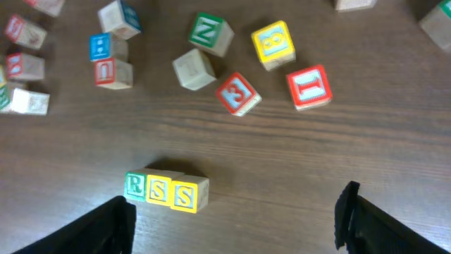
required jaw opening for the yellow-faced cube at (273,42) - 0.03 metres.
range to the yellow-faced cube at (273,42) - 0.21 metres.
